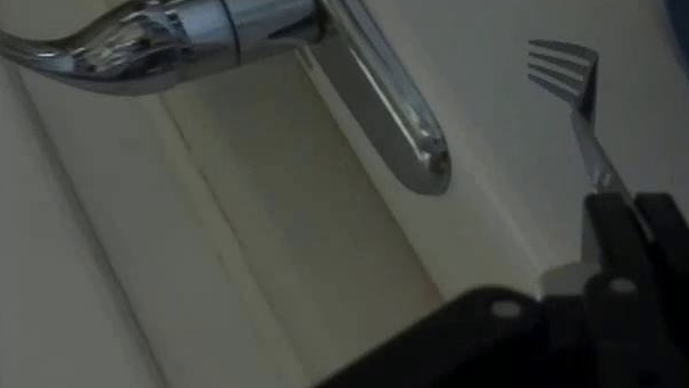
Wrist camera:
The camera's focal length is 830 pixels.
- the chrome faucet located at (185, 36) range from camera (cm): 41.9
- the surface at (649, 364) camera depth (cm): 9.7
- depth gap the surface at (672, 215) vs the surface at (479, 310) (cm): 2.9
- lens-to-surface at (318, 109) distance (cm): 53.5
